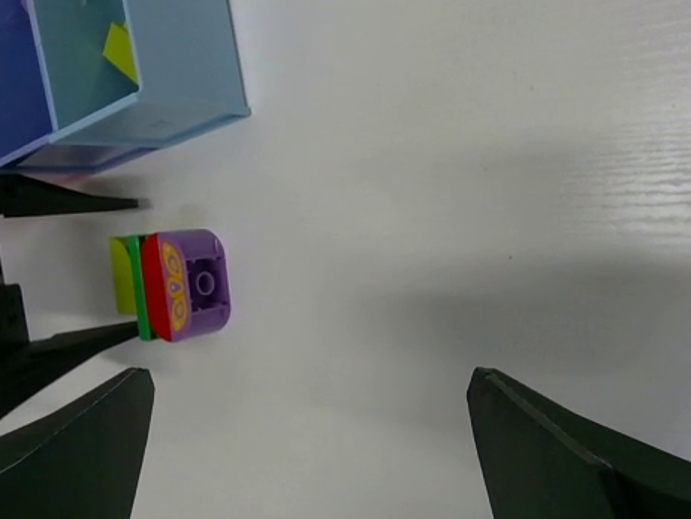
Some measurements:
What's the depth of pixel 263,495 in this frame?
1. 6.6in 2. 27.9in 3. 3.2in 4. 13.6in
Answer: 4
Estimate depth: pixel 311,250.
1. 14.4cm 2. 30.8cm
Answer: 2
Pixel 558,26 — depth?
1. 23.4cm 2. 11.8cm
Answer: 1
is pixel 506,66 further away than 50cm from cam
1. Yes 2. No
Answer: 2
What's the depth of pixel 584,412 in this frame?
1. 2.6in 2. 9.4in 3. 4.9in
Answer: 2
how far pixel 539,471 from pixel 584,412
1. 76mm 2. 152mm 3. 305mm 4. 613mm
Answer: 2
